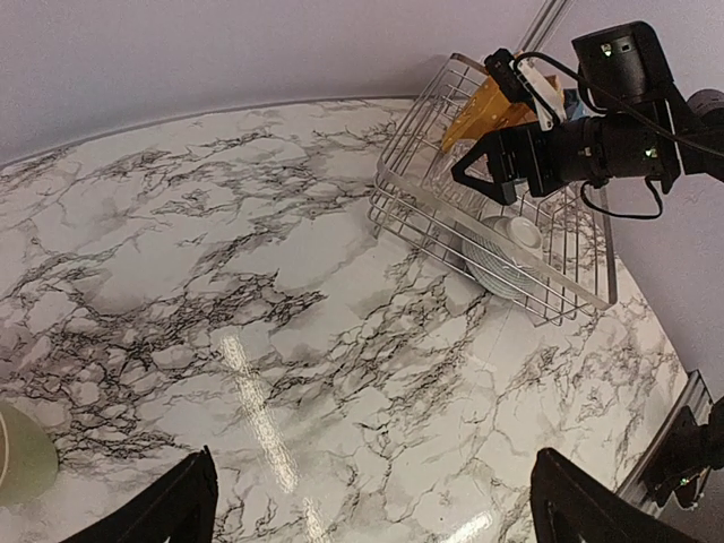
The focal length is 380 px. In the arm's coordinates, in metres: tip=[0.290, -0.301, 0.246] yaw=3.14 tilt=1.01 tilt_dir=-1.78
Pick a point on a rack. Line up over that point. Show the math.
Rack: pixel (398, 216)
Going straight down, the gripper lands at: (285, 483)
Error right in the picture ≈ 0.115 m
Error up in the picture ≈ 0.313 m
Picture right, in the arm's axes = (cos(yaw), sin(yaw)) = (cos(3.14), sin(3.14)) = (-1.000, 0.002)
Picture up, in the arm's axes = (-sin(yaw), cos(yaw)) = (-0.002, -1.000)
Move = error right · picture right + error up · picture up = 0.115 · (-1.000, 0.002) + 0.313 · (-0.002, -1.000) = (-0.116, -0.313) m
Goal = tip + move = (0.290, -0.301) + (-0.116, -0.313) = (0.174, -0.614) m
Distance to move = √((-0.116)² + (-0.313)²) = 0.334 m
Already lined up (within 0.02 m)? 0.334 ≥ 0.02, so no
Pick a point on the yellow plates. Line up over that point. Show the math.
Yellow plates: pixel (487, 108)
Going straight down, the gripper lands at: (285, 483)
Error right in the picture ≈ 0.183 m
Error up in the picture ≈ 0.396 m
Picture right, in the arm's axes = (cos(yaw), sin(yaw)) = (cos(3.14), sin(3.14)) = (-1.000, 0.002)
Picture up, in the arm's axes = (-sin(yaw), cos(yaw)) = (-0.002, -1.000)
Move = error right · picture right + error up · picture up = 0.183 · (-1.000, 0.002) + 0.396 · (-0.002, -1.000) = (-0.184, -0.396) m
Goal = tip + move = (0.290, -0.301) + (-0.184, -0.396) = (0.106, -0.697) m
Distance to move = √((-0.184)² + (-0.396)²) = 0.437 m
Already lined up (within 0.02 m)? 0.437 ≥ 0.02, so no
